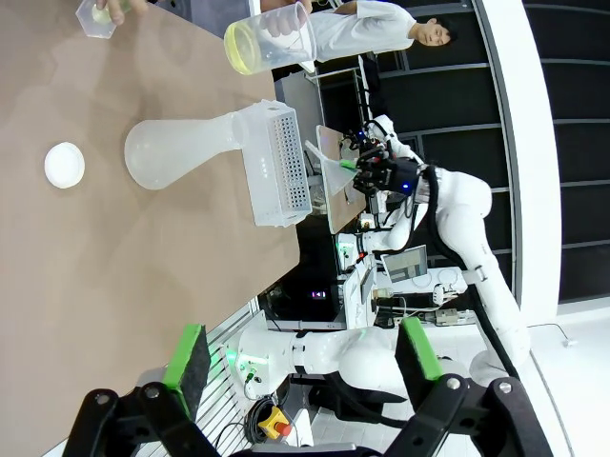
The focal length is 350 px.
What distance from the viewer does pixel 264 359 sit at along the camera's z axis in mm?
849

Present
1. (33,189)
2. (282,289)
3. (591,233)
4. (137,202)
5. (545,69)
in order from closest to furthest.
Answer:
(33,189) → (137,202) → (282,289) → (545,69) → (591,233)

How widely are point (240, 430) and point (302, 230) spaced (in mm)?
1326

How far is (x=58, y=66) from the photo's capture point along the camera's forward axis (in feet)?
1.011

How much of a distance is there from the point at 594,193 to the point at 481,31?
2.766 m

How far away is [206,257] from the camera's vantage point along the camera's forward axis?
23.28 inches

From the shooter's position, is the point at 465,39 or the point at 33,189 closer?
the point at 33,189

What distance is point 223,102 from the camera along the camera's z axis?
683 millimetres

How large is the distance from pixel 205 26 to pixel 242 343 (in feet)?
7.479

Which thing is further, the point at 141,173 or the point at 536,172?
the point at 536,172

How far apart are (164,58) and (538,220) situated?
477.5cm

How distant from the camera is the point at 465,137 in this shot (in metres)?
4.176

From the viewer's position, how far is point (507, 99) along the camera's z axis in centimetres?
371.0

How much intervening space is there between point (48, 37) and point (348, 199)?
1.999 meters

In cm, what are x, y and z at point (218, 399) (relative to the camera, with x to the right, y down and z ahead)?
(-21.5, 41.3, 78.7)

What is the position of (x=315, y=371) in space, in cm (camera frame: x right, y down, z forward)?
(3.1, 34.6, 83.1)

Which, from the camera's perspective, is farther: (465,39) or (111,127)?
(465,39)

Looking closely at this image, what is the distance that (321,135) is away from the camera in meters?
1.816

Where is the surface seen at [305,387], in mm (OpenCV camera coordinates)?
(14, 1364, 2910)

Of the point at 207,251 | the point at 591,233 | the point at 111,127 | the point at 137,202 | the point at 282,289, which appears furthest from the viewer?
the point at 591,233

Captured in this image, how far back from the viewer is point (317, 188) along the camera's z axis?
2.118 m

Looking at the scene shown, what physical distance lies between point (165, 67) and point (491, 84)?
4.725 metres

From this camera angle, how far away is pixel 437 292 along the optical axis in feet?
9.563
